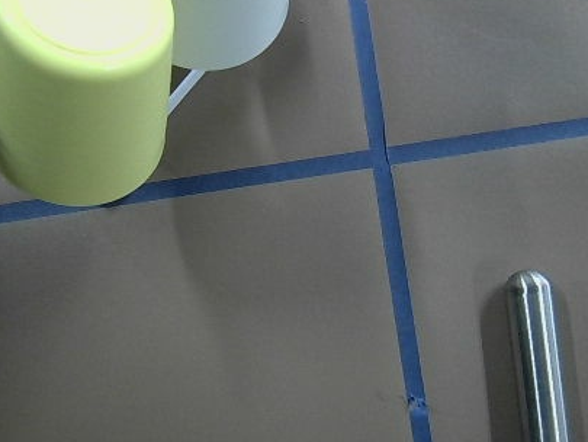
<question>is the spot at pixel (211, 34) nearer to camera compared to the spot at pixel (565, 330)</question>
<answer>yes</answer>
<question>Give me the depth of the spot at pixel (51, 370).</question>
<answer>355 mm</answer>
<question>Guess how far the spot at pixel (25, 23) is from the lens.</question>
<answer>207 mm</answer>
<question>What depth would a depth sensor at the camera report for the spot at pixel (183, 122)?</question>
<answer>366 mm</answer>
<question>Give me the depth of the spot at pixel (487, 380).</question>
<answer>354 mm</answer>
<question>Tell me the distance from the viewpoint to the spot at pixel (28, 109).</question>
<answer>225 mm</answer>
